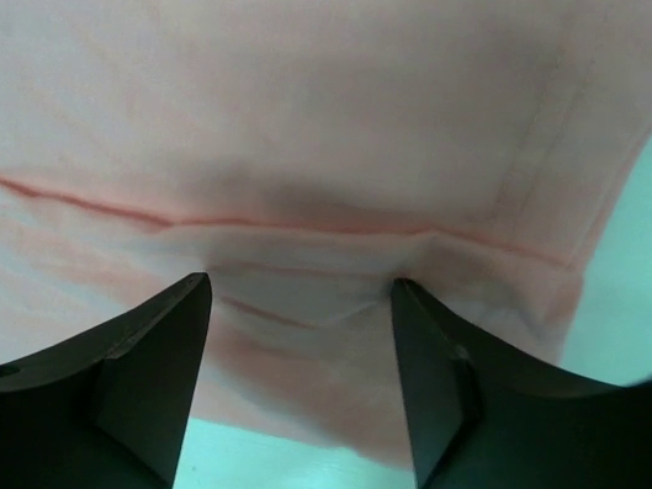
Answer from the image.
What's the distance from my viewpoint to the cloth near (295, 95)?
5.0 in
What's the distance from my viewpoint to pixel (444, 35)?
4.4 in
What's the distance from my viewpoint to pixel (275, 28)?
4.6 in
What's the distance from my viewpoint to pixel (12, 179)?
6.2 in
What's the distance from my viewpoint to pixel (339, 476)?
8.8 in
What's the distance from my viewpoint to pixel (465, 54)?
4.5 in
